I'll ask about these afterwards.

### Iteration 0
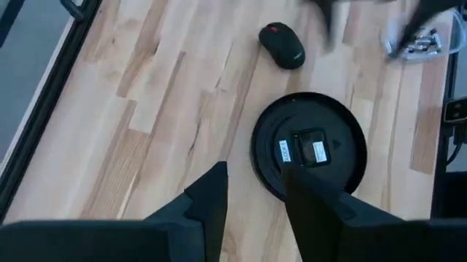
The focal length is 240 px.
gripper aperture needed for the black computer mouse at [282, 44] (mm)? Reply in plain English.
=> Maybe 63 mm.

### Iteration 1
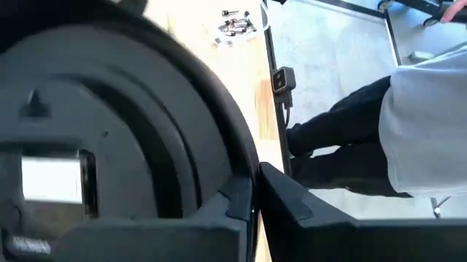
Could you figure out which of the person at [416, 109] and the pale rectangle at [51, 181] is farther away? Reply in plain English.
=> Probably the person.
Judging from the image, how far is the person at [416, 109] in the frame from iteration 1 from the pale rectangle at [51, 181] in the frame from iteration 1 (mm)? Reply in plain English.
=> Around 786 mm.
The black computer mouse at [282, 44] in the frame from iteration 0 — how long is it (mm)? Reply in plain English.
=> Roughly 102 mm.
